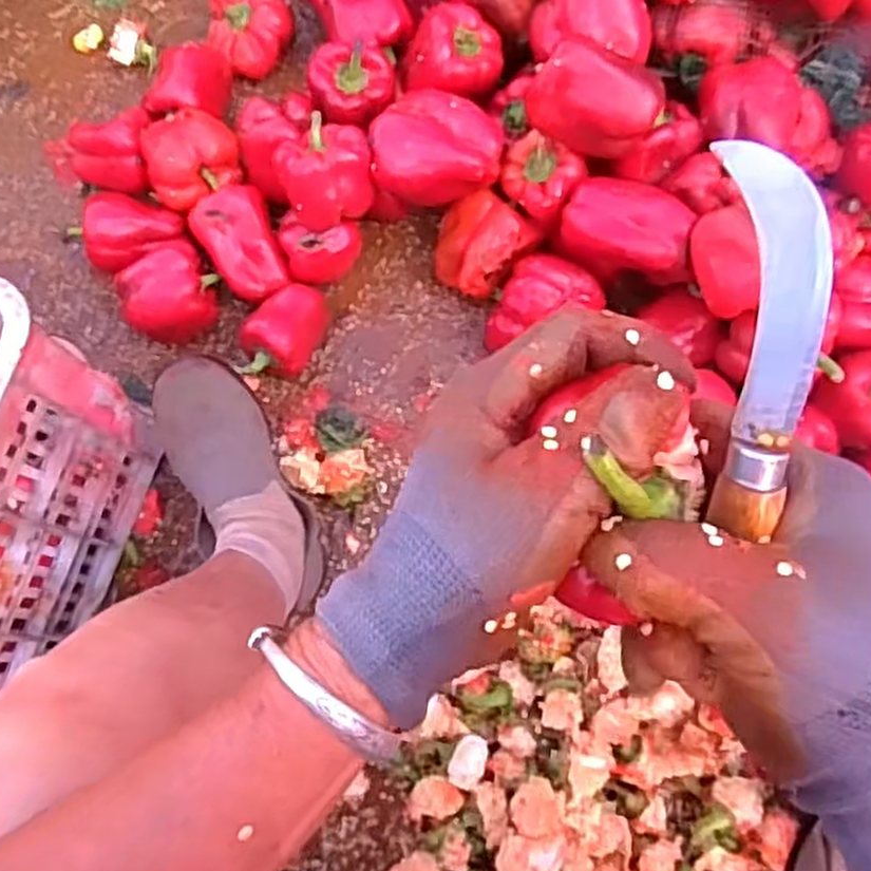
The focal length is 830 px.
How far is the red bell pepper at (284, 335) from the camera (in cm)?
78.2
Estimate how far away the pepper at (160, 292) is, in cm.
78.1
